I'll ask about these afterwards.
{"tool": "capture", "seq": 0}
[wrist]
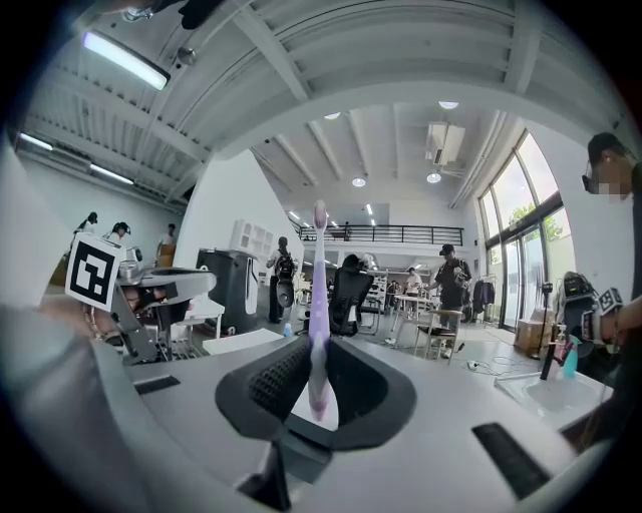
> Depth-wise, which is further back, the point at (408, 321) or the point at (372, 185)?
The point at (372, 185)
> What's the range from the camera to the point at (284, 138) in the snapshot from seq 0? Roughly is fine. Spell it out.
Four hundred sixty-eight centimetres
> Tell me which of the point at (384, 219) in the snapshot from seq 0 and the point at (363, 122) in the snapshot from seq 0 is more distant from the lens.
The point at (384, 219) in the snapshot from seq 0
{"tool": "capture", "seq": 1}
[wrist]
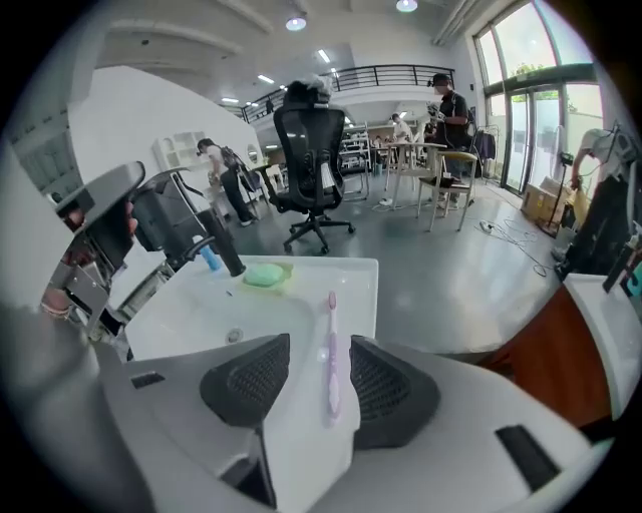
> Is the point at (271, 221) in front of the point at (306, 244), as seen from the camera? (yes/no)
No
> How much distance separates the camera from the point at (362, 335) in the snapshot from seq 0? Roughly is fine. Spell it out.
Two hundred forty centimetres
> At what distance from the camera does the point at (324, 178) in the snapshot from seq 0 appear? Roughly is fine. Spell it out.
Seven hundred sixteen centimetres
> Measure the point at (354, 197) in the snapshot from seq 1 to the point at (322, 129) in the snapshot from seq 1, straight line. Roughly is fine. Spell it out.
One hundred fifty-seven centimetres
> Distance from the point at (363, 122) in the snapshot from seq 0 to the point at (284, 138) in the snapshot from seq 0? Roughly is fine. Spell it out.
Two hundred ninety centimetres
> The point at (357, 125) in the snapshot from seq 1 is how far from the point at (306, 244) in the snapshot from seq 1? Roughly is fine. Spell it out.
Five hundred eighty-five centimetres
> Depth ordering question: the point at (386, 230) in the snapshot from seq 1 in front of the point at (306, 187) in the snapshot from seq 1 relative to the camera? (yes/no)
No
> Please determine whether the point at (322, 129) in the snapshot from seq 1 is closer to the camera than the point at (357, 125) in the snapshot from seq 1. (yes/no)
Yes
